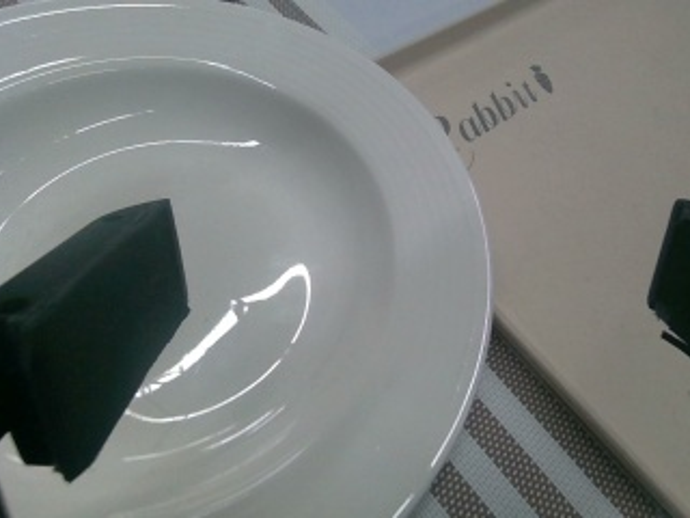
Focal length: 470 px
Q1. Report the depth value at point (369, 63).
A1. around 18.4 centimetres

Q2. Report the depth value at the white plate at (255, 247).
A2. around 17.5 centimetres

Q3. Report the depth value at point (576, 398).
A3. around 16.0 centimetres

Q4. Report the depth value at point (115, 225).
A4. around 7.7 centimetres

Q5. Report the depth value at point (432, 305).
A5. around 14.4 centimetres

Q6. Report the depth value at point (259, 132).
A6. around 19.0 centimetres

